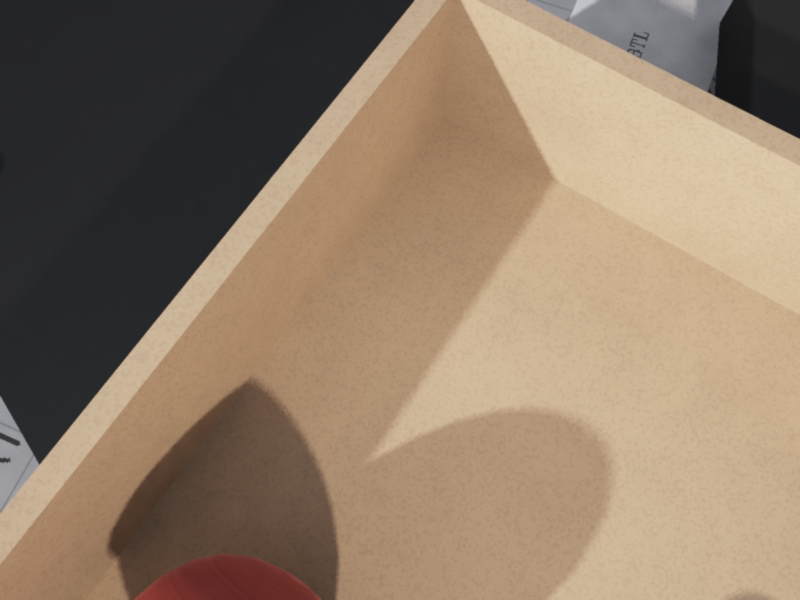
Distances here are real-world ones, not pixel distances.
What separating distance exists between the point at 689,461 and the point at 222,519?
0.533ft

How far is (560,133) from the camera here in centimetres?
26.1

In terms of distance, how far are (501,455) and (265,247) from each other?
111 millimetres

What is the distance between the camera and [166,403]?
20.9cm

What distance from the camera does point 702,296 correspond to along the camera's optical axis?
0.889ft

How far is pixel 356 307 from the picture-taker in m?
0.27

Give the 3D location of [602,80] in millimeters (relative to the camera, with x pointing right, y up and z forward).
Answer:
(63, 69, 226)

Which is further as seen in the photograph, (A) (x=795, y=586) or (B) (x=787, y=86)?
(B) (x=787, y=86)

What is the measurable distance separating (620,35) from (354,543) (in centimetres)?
23.8

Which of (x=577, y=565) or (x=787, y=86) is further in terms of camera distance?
(x=787, y=86)

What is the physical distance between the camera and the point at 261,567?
0.652 ft

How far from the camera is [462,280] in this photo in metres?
0.27

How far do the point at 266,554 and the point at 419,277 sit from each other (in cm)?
11.2

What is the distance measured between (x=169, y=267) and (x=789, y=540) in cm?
24.2

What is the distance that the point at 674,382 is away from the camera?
0.26 meters

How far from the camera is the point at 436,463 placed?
0.826ft

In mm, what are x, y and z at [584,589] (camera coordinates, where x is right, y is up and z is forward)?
(61, -95, 238)

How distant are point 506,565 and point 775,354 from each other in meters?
0.12

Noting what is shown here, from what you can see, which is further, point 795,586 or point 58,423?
point 58,423

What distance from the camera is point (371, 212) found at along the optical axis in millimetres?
281

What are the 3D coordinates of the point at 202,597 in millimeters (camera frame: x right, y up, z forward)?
(-50, -75, 182)
